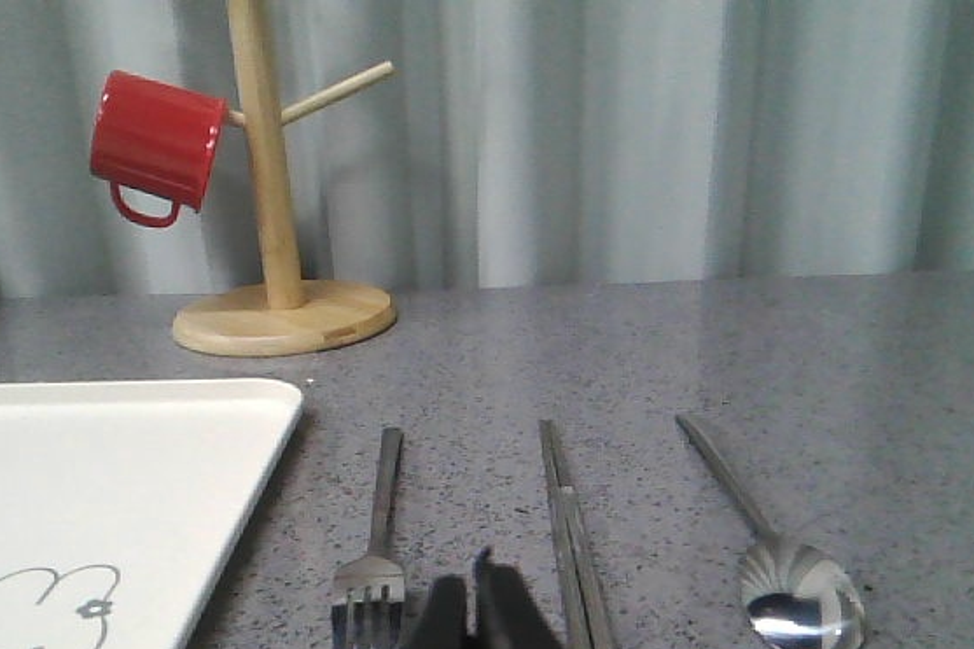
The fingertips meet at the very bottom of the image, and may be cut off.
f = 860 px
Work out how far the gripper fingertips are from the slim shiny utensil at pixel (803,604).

Approximately 18.9 cm.

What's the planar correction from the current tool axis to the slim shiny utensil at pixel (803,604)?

Right by 10.3 cm / down by 8.4 cm.

